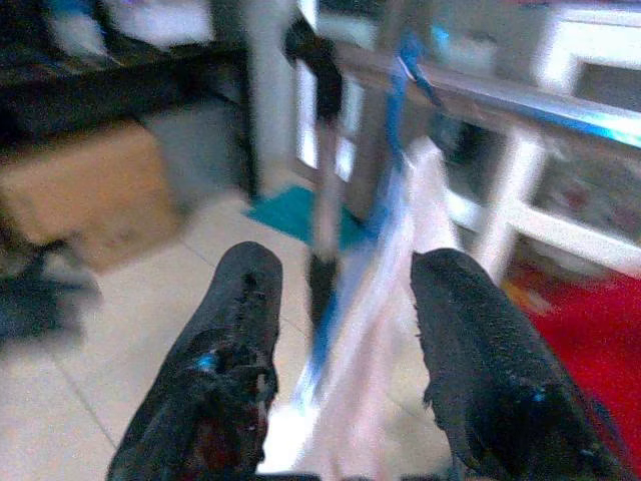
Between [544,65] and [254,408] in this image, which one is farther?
[544,65]

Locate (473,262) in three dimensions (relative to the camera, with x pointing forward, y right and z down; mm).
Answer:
(94, 36, 6)

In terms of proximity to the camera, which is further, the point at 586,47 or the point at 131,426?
the point at 586,47

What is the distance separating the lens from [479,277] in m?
0.083

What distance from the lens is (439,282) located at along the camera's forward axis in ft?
0.278

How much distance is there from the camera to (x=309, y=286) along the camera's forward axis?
0.393 metres

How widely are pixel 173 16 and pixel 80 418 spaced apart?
1.087m

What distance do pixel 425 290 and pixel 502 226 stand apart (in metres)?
0.977

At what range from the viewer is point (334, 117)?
1.013 feet

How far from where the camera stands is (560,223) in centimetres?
90.6

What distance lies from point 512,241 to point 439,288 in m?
1.008

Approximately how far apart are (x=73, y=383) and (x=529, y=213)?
1.183m

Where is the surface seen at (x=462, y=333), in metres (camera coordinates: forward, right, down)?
(0.072, 0.025, 0.017)

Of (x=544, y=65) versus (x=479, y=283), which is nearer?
(x=479, y=283)

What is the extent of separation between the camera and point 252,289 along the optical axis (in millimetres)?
82

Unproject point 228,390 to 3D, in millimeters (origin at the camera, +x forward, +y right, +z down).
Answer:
(63, -14, 24)

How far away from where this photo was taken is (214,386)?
0.202ft

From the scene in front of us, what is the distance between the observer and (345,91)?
11.60 inches

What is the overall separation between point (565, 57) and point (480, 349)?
2.936 ft

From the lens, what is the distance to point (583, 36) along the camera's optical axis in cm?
72.8
